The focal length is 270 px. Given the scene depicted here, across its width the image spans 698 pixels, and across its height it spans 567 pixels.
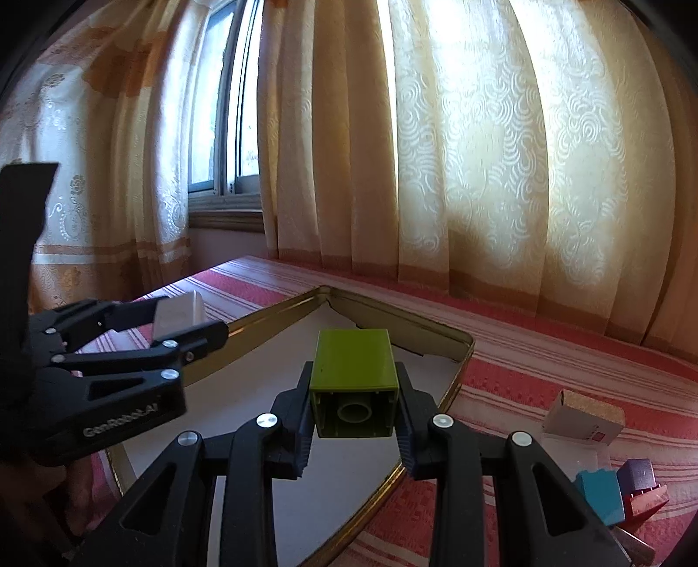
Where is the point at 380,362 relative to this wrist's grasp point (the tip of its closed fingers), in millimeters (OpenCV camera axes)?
(10, -13, -30)

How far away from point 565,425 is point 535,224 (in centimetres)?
28.7

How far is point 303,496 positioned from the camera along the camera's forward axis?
0.137m

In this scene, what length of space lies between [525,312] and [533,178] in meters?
0.219

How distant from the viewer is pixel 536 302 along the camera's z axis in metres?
0.369

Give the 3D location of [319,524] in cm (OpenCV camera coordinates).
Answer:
(-2.0, 13.6, 11.9)

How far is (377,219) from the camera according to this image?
44.7cm

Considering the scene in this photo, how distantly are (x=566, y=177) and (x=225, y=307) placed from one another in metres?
0.569

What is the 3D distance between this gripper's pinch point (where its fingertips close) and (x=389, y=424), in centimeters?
3.8

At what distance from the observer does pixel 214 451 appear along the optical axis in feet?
0.212

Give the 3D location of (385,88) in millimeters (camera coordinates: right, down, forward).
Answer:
(54, -344, 332)

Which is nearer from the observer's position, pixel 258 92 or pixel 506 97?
pixel 506 97

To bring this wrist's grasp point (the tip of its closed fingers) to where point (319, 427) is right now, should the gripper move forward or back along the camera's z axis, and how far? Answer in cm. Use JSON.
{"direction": "back", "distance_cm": 3.3}

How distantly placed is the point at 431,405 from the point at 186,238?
0.977m

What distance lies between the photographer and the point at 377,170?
0.404m

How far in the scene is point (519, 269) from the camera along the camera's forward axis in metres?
0.362

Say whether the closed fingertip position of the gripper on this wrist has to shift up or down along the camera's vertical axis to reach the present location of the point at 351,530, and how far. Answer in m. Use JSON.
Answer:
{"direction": "down", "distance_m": 0.072}

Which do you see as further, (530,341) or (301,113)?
(301,113)

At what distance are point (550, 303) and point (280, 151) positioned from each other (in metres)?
0.587

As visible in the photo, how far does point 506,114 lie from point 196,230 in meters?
0.942

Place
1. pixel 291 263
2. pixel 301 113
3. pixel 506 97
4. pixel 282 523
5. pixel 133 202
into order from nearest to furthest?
1. pixel 282 523
2. pixel 506 97
3. pixel 301 113
4. pixel 291 263
5. pixel 133 202

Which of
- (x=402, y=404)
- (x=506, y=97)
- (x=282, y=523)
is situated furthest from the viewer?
(x=506, y=97)

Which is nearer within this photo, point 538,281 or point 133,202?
point 538,281

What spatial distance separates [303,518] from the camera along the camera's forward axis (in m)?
0.122

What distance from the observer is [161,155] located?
59.8cm

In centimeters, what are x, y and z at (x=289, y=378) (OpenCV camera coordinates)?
(-5.9, 7.4, 24.1)

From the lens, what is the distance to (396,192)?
414mm
